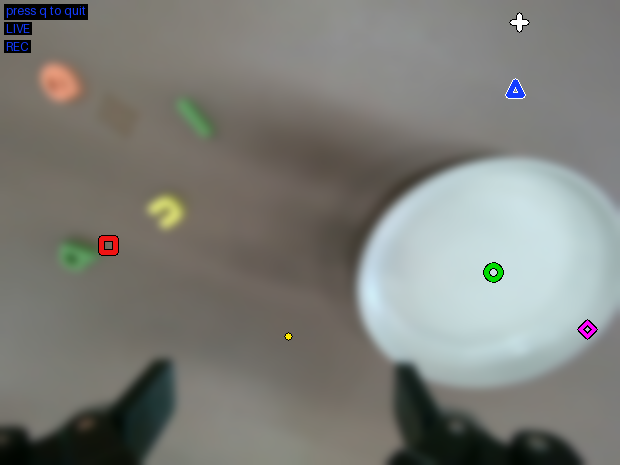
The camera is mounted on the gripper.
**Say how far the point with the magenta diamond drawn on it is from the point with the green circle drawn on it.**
Around 3.3 inches.

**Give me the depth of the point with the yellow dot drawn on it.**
Around 13.8 inches.

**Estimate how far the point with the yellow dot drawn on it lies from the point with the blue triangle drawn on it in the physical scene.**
Around 10.7 inches.

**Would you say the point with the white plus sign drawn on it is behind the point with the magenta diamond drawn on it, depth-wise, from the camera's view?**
No.

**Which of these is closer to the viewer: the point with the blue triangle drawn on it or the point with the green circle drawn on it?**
The point with the blue triangle drawn on it.

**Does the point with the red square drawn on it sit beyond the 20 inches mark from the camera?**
No.

